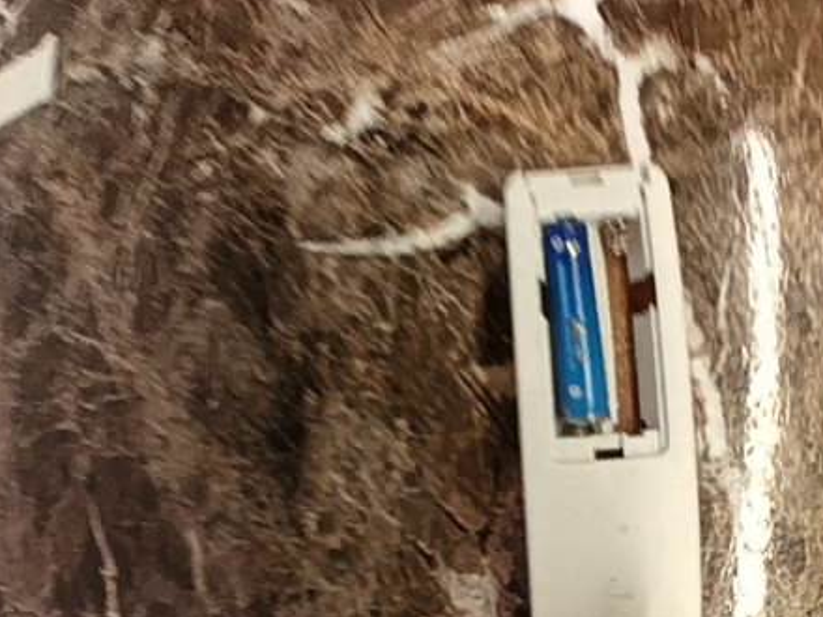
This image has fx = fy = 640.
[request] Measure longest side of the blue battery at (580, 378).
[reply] 4.4 centimetres
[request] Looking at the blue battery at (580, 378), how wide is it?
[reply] 1.0 centimetres
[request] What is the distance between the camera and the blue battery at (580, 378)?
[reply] 12.7 centimetres
